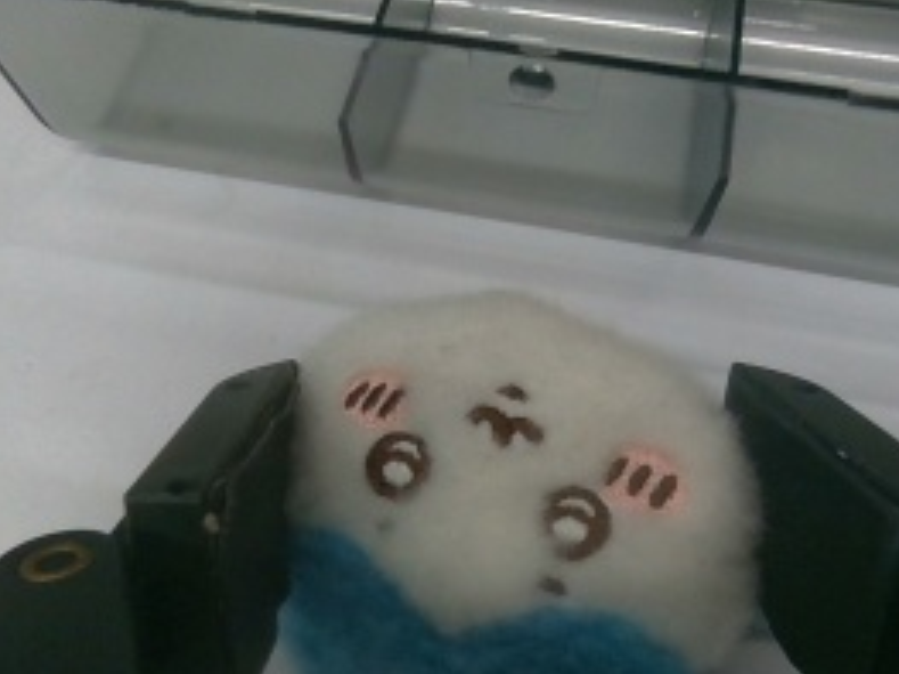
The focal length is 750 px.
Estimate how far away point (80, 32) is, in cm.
11.1
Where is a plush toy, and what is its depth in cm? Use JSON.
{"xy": [524, 514], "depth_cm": 7.3}
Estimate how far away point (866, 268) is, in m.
0.126
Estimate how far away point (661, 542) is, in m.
0.073
